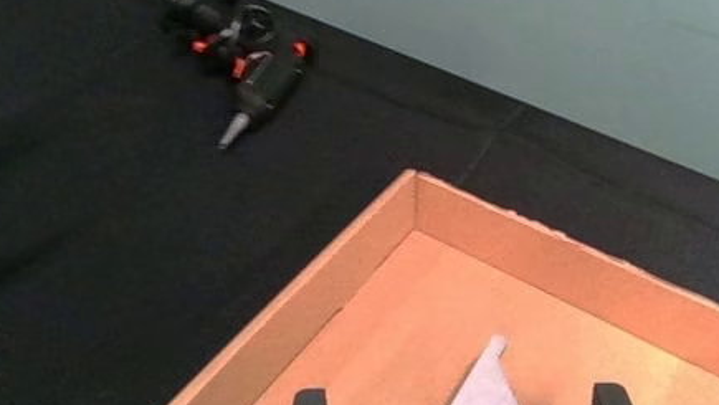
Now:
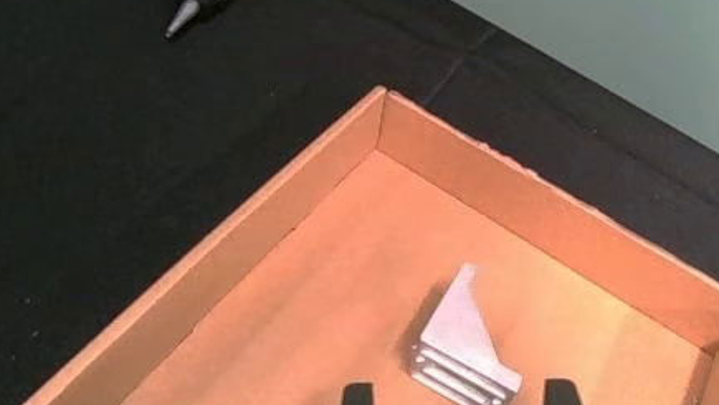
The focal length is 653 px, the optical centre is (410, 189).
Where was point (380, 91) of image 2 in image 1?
[410, 173]
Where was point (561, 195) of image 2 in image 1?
[592, 253]
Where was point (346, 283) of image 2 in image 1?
[391, 357]
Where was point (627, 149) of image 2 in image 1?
[665, 204]
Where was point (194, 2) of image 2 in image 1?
[243, 116]
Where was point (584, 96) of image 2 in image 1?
[617, 158]
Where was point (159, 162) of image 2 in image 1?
[217, 260]
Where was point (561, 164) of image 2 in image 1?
[598, 225]
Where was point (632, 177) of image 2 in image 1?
[672, 231]
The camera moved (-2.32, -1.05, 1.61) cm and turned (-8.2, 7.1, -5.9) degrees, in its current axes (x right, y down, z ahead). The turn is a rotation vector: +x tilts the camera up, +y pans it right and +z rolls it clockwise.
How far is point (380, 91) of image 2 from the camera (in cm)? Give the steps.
In image 1: (410, 173)
Lens distortion: small
Corrected for the turn = (410, 173) rotated by (8.2, -7.1, 5.9) degrees = (335, 74)
Shift in x = 335 - 380 = -45 px
Pixels from centre = 335 - 410 = -75 px
Depth = (focal length * move right - pixels from centre * move ahead) / shift = (653 * (-2.32) - (-75) * 1.61) / (-45) = (-1514.96 - (-120.75)) / (-45) = -1394.21 / (-45) = 31.0 cm
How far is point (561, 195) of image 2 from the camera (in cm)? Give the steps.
In image 1: (592, 253)
Lens distortion: small
Corrected for the turn = (592, 253) rotated by (8.2, -7.1, 5.9) degrees = (504, 173)
Shift in x = 504 - 561 = -57 px
Pixels from centre = 504 - 410 = 94 px
Depth = (focal length * move right - pixels from centre * move ahead) / shift = (653 * (-2.32) - 94 * 1.61) / (-57) = (-1514.96 - 151.34) / (-57) = -1666.3 / (-57) = 29.2 cm
